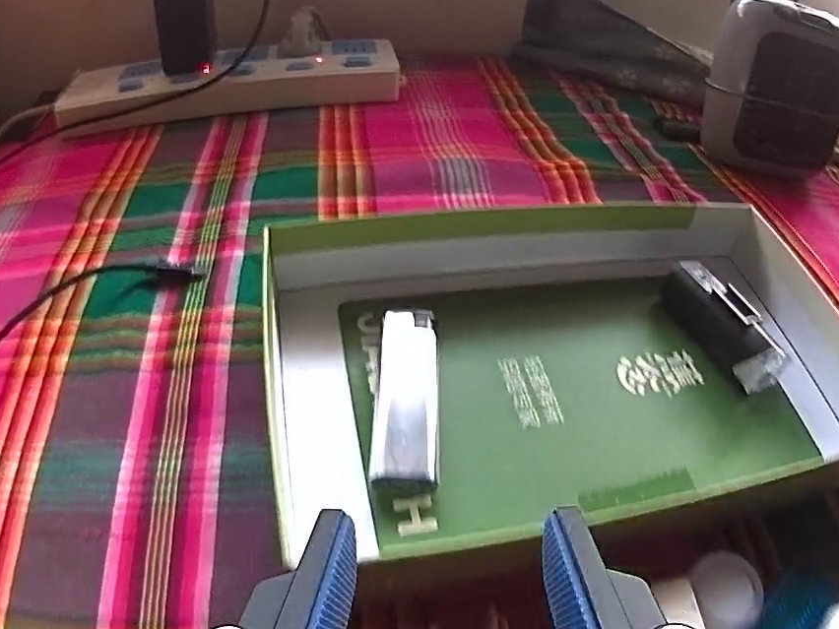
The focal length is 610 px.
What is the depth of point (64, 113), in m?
0.341
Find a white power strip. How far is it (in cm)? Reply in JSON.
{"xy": [355, 70], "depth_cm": 38.2}
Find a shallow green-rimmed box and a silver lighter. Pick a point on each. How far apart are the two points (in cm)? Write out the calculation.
Shallow green-rimmed box: at (574, 395), depth ≈ 23.1 cm
Silver lighter: at (405, 439), depth ≈ 20.1 cm
Gap in the image plane ≈ 6.5 cm
Depth gap = 23.1 - 20.1 = 3.0 cm
Distance = √(gap in the image plane² + depth gap²) = √(6.5² + 3.0²) = 7.2 cm
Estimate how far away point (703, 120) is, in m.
0.380
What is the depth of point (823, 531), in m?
0.199
